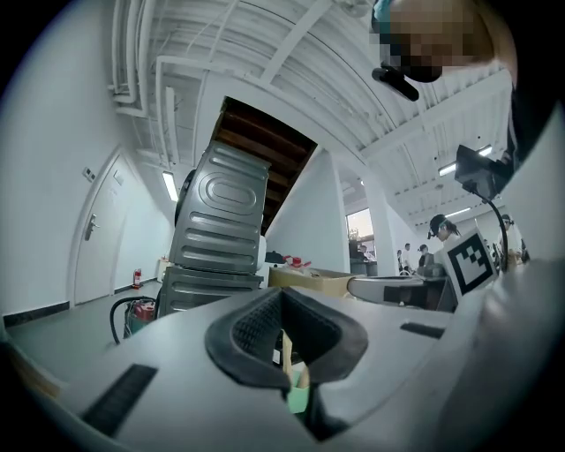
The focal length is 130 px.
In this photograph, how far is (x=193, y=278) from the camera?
554 millimetres

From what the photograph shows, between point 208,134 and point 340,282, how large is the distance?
78.36 inches

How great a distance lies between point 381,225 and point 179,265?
221.4cm

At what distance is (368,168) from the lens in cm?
177.7

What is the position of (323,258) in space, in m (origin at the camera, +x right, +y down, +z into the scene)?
(0.431, 0.347, 1.330)

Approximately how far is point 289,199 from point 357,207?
2271 mm

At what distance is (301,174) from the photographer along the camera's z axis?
79.32 inches

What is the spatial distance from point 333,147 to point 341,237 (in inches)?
45.51

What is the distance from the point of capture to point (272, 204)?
217.9 centimetres

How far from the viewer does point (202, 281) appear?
0.573 m

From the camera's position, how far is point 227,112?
112.5cm

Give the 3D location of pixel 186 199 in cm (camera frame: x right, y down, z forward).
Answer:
(-51.0, -13.9, 61.7)

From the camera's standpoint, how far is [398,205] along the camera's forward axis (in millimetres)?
2998

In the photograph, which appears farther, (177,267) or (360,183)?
(360,183)

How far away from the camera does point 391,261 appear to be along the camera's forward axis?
1417 millimetres

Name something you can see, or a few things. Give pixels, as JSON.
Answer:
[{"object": "green cup", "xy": [298, 397]}, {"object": "tan toothbrush", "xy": [284, 349]}, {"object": "marker cube", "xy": [468, 261]}]

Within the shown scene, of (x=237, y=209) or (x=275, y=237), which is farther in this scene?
(x=275, y=237)
